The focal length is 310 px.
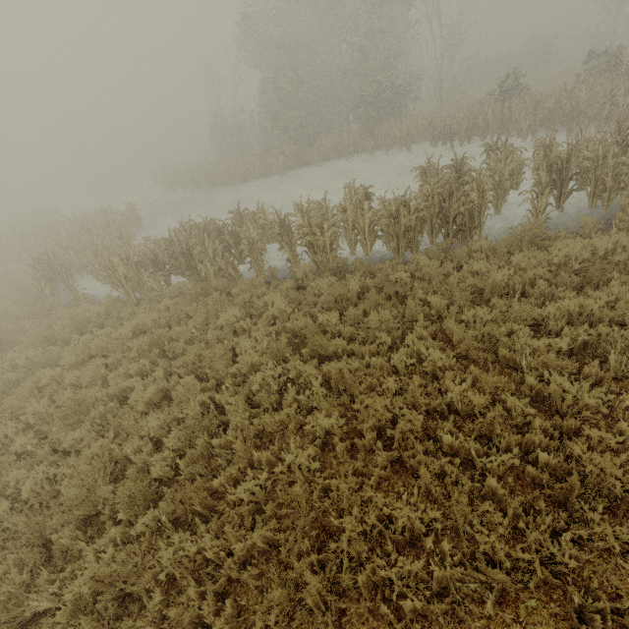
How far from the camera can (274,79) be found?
23.4 m

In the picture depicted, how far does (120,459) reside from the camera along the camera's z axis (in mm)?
5625

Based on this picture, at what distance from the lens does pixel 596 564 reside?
10.5 feet

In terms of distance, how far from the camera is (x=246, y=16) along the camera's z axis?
23438 mm

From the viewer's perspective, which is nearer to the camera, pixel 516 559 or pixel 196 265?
pixel 516 559

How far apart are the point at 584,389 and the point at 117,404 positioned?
28.0 ft

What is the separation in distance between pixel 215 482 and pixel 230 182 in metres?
29.4

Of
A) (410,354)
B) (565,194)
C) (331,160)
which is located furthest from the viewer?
(331,160)

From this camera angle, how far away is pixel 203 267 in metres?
9.94

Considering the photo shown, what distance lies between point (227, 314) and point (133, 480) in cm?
428

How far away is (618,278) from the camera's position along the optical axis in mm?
6164

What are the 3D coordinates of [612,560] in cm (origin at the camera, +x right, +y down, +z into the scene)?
(286, 236, 301)

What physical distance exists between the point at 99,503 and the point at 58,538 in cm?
60

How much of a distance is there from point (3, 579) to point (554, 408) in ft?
26.3

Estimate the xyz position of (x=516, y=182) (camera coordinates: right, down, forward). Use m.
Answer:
(7.17, -4.70, 11.17)

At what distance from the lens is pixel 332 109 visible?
28.1 metres

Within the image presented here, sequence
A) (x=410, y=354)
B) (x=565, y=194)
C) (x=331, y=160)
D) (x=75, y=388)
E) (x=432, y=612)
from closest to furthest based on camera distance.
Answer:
(x=432, y=612) < (x=410, y=354) < (x=75, y=388) < (x=565, y=194) < (x=331, y=160)

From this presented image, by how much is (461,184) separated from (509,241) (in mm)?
2647

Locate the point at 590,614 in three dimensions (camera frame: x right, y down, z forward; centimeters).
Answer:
(249, 271, 284)

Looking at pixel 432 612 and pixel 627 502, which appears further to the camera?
pixel 627 502

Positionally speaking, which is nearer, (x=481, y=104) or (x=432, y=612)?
(x=432, y=612)

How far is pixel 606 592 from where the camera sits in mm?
3047

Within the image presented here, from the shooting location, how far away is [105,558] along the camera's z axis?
13.1 feet
